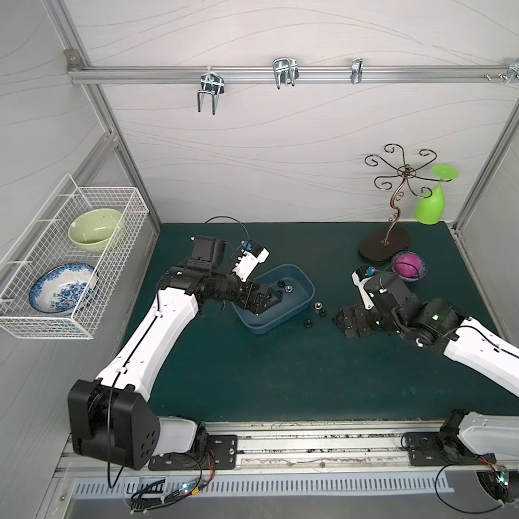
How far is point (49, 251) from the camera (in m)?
0.68
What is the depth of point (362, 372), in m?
0.88
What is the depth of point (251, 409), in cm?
81.1
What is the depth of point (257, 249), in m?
0.71
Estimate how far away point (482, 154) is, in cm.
103.1
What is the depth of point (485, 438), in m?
0.58
